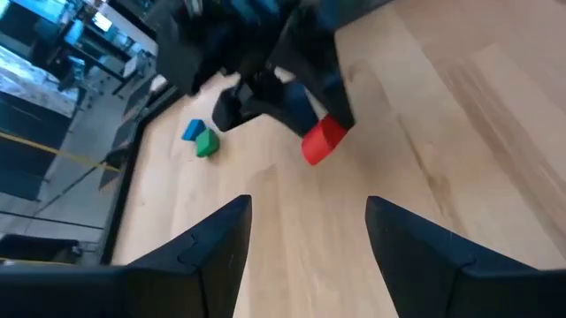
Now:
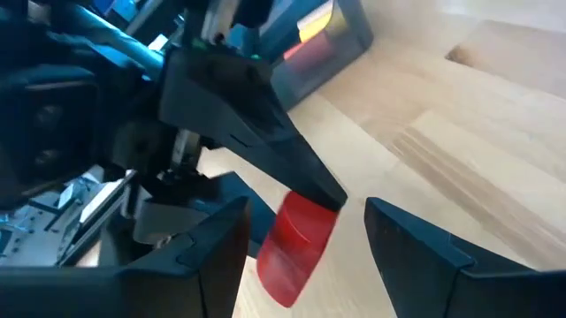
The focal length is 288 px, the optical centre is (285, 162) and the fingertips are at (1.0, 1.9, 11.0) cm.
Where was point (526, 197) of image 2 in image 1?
[543, 141]
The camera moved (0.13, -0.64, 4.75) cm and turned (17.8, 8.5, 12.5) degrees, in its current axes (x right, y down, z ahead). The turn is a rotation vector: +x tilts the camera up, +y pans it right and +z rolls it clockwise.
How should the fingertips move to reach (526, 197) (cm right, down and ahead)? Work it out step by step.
Same point in image 1: (543, 141)
Lens distortion: small
Without the rotation = (543, 141) rotated by (-17.8, -8.5, -12.5) degrees = (474, 183)
Disparity in x = 474 - 526 = -52 px
Pixels from centre = 474 - 285 = 189 px
Depth = (focal length * move right - pixels from centre * move ahead) / disparity = (288 * 0.13 - 189 * 4.75) / (-52) = (37.44 - 897.75) / (-52) = -860.31 / (-52) = 16.5 cm
Right of the camera: about 14.0 cm
Down from the camera: about 2.1 cm
From the fingertips = (right, down, depth) - fingertips = (14.0, 2.1, 16.5) - (1.0, 1.9, 11.0) = (13.0, 0.2, 5.5) cm
If I closed now, would that point be between the fingertips? no
